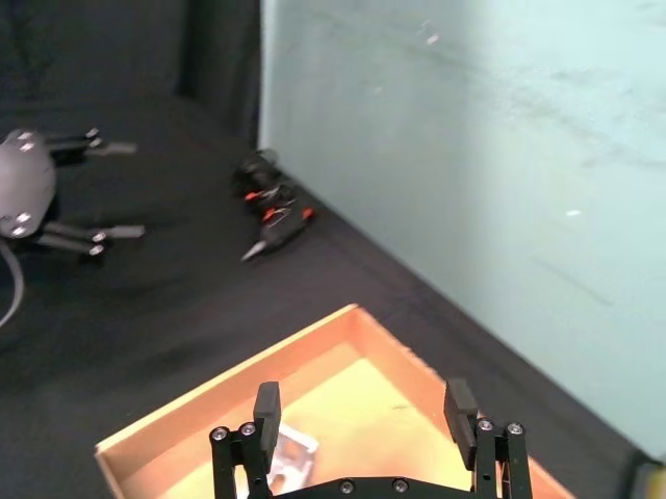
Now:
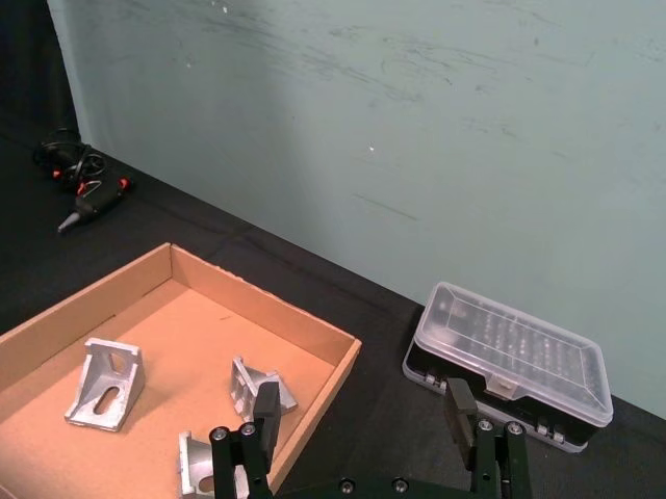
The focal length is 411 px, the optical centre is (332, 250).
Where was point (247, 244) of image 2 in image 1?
[425, 312]
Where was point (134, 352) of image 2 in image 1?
[311, 450]
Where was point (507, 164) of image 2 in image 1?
out of view
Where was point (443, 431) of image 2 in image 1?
out of view
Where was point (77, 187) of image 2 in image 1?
[264, 213]
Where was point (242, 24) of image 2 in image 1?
[449, 55]
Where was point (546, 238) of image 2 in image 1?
out of view
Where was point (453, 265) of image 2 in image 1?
[653, 373]
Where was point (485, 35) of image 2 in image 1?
out of view
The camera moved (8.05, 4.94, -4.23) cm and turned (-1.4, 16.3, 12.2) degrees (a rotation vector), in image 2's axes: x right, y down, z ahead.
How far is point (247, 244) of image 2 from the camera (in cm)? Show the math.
In image 1: (425, 312)
Lens distortion: small
With the camera's turn undone = (425, 312) rotated by (1.4, -16.3, -12.2) degrees = (317, 292)
Shift in x = 317 - 247 = 70 px
Pixels from centre = 317 - 332 = -15 px
Depth = (focal length · move right - pixels from centre · move ahead) / shift = (411 · 8.05 - (-15) · (-4.23)) / 70 = (3308.55 - 63.45) / 70 = 3245.1 / 70 = 46.4 cm
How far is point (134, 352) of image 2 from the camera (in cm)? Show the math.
In image 1: (311, 450)
Lens distortion: small
With the camera's turn undone = (311, 450) rotated by (1.4, -16.3, -12.2) degrees = (235, 458)
Shift in y = 458 - 352 = 106 px
Pixels from centre = 458 - 250 = 208 px
Depth = (focal length · move down - pixels from centre · move ahead) / shift = (411 · 4.94 - 208 · (-4.23)) / 106 = (2030.34 - (-879.84)) / 106 = 2910.18 / 106 = 27.5 cm
